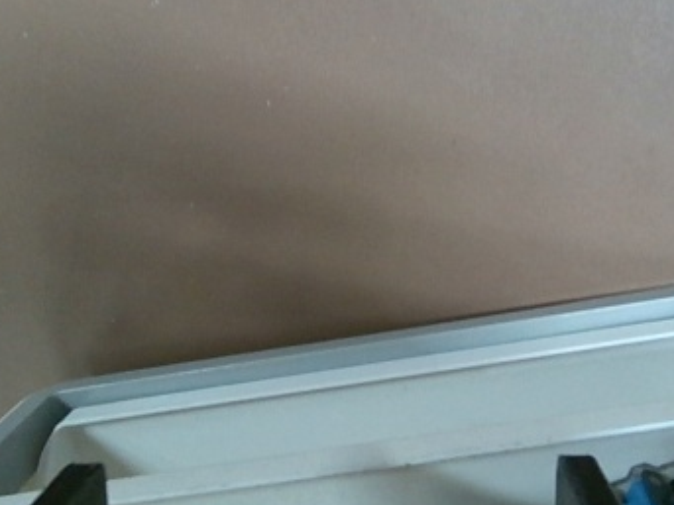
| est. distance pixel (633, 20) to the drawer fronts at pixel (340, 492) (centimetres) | 18 |
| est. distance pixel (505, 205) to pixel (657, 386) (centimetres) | 8 |
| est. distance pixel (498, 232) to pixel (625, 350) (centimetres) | 6 |
